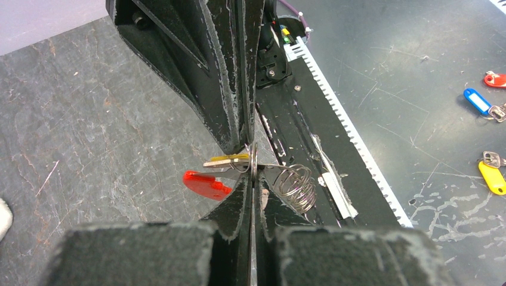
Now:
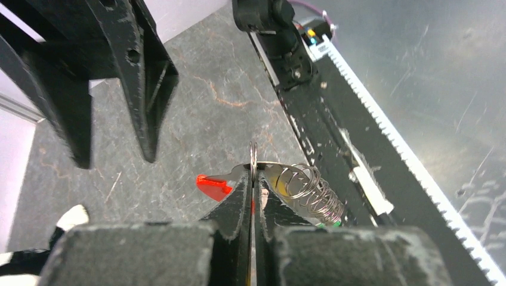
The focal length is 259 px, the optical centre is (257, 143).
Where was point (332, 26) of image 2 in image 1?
[308, 29]
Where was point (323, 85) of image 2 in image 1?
[296, 88]
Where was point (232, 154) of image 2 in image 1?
[199, 150]
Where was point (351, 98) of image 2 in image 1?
[323, 104]
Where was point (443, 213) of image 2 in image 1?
[397, 218]
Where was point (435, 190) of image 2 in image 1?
[393, 199]
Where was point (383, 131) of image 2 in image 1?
[352, 140]
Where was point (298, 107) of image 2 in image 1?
[270, 107]
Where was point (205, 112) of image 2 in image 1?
[168, 101]
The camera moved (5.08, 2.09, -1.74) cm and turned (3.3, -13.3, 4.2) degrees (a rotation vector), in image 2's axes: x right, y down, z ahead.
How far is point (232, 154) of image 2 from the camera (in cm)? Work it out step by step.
Match in image 1: (199, 150)
Lens distortion: small
With the camera's turn undone = (199, 150) rotated by (-3.3, 13.3, -4.2) degrees = (261, 167)
Shift in x = 261 − 232 = 29 px
Pixels from centre = 261 − 257 = 4 px
Depth = (focal length × move right − pixels from centre × move ahead) ÷ shift = (259 × 5.08 − 4 × (-1.74)) ÷ 29 = (1315.72 − (-6.96)) ÷ 29 = 1322.68 ÷ 29 = 45.6 cm
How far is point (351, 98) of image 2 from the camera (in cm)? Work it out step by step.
Match in image 1: (323, 104)
Lens distortion: small
With the camera's turn undone = (323, 104) rotated by (-3.3, 13.3, -4.2) degrees = (389, 109)
Shift in x = 389 − 351 = 38 px
Pixels from centre = 389 − 257 = 132 px
Depth = (focal length × move right − pixels from centre × move ahead) ÷ shift = (259 × 5.08 − 132 × (-1.74)) ÷ 38 = (1315.72 − (-229.68)) ÷ 38 = 1545.4 ÷ 38 = 40.7 cm
